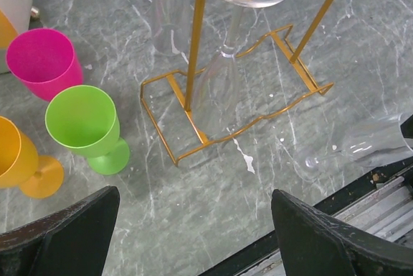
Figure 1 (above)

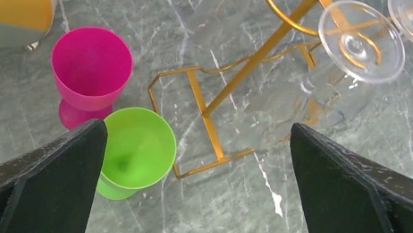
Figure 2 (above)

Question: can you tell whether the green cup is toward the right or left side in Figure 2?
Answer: left

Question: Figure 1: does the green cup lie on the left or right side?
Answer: left

